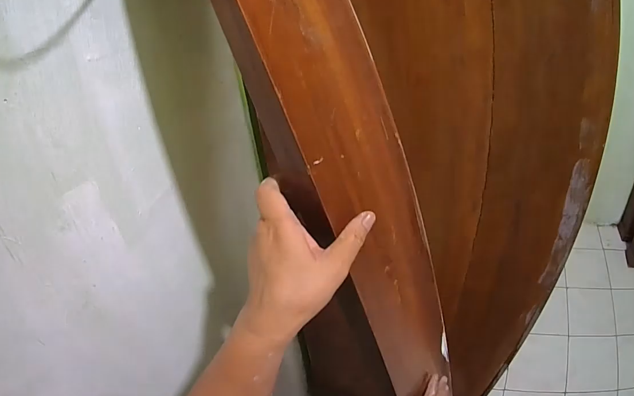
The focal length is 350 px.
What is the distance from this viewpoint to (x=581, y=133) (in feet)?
1.084

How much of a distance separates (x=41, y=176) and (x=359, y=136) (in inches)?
12.80

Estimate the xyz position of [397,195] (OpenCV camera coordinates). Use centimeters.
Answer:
(8.9, -0.1, 38.7)

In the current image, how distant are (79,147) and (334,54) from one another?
285 millimetres

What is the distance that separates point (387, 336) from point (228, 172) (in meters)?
0.340

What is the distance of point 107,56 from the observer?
12.44 inches

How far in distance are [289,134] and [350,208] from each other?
0.303ft

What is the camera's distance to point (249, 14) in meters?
0.234

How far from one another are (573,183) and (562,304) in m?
1.404

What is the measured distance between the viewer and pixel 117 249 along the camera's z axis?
382mm

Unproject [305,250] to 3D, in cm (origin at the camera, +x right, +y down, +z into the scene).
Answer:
(-0.9, 4.2, 27.9)

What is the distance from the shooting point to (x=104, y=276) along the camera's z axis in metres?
0.368

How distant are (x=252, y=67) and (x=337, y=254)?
0.163 metres

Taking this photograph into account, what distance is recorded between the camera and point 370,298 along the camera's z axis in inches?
14.24

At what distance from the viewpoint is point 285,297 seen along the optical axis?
0.270 m

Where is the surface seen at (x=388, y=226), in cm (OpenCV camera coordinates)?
(7.7, 3.2, 37.5)

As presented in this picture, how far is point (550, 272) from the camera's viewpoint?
0.457 meters

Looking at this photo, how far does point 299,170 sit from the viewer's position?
0.291 meters
